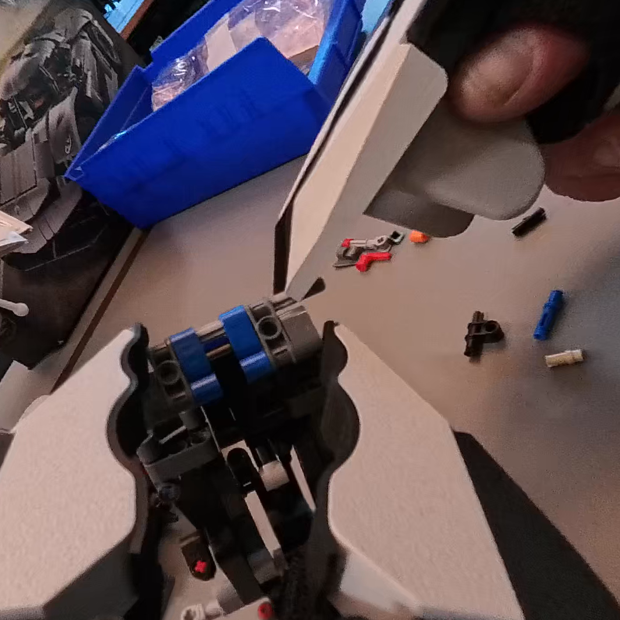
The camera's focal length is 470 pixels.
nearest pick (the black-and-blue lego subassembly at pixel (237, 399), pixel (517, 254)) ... the black-and-blue lego subassembly at pixel (237, 399)
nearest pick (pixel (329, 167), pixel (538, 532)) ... pixel (538, 532)
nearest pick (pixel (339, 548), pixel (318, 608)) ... pixel (339, 548)
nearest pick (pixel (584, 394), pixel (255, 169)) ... pixel (584, 394)
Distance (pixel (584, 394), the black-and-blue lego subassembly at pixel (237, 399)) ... 14.4 cm
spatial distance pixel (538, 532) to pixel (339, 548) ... 3.1 cm
